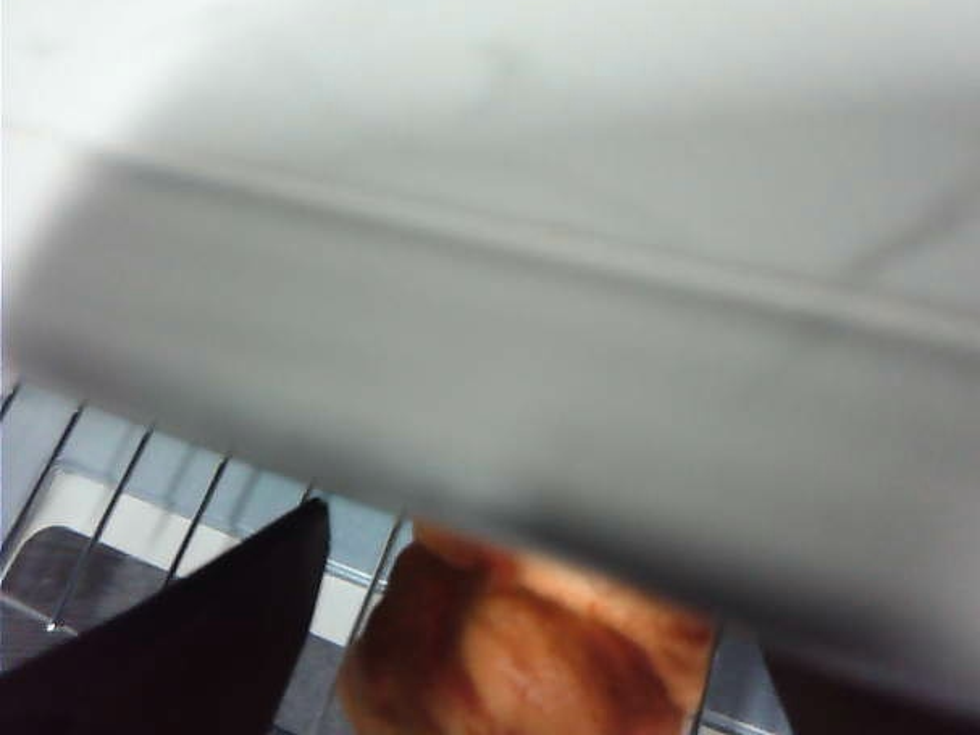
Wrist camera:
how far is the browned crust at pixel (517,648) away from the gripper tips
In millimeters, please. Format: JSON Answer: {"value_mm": 29}
